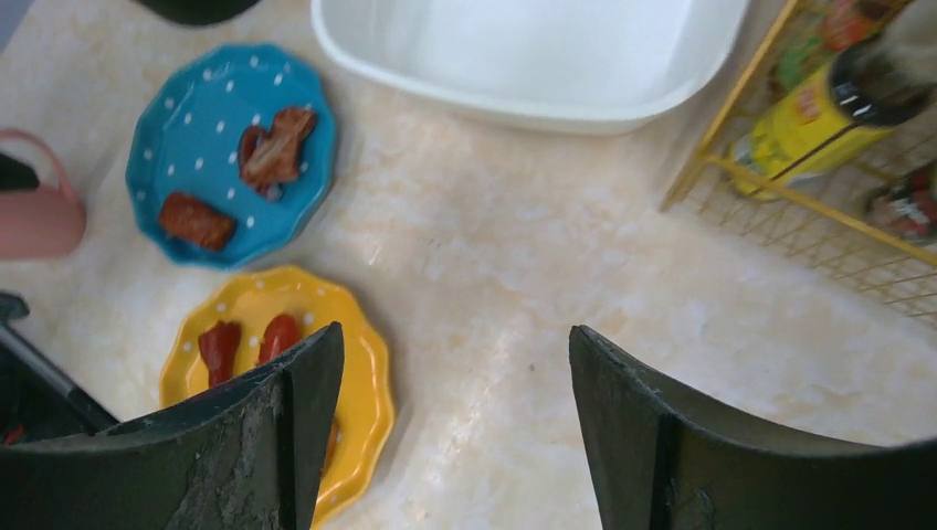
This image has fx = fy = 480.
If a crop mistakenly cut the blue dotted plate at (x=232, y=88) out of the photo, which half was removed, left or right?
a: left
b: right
a
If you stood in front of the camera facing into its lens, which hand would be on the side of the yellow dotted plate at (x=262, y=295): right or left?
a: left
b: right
b
